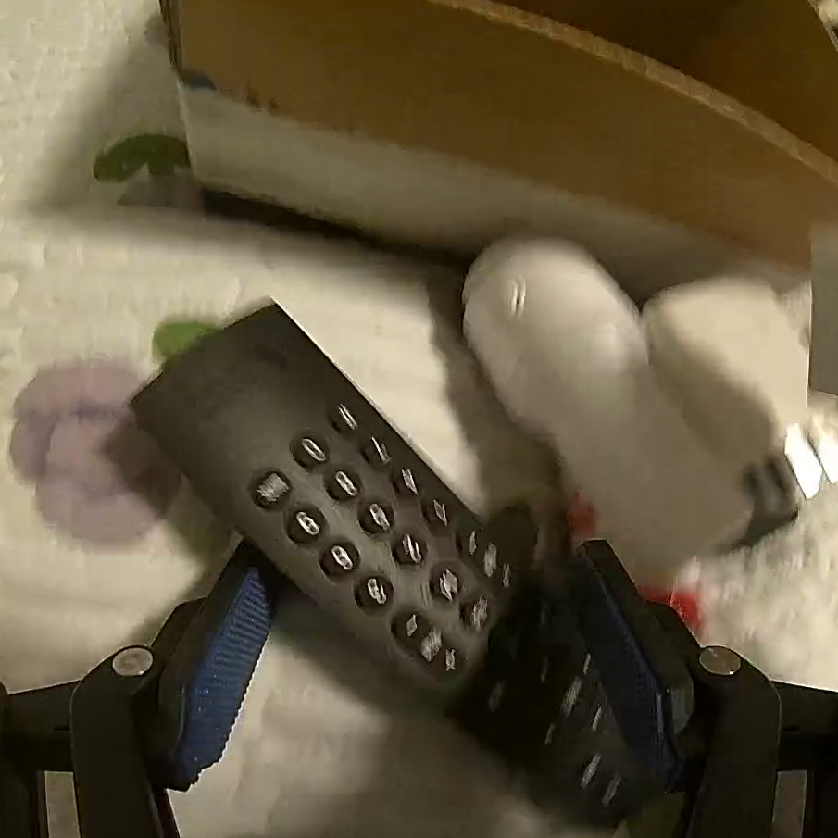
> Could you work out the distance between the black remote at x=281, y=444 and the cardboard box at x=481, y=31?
0.090 meters
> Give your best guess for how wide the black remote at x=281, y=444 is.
0.035 meters
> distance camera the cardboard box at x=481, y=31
0.095 meters
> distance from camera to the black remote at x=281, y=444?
0.104 meters
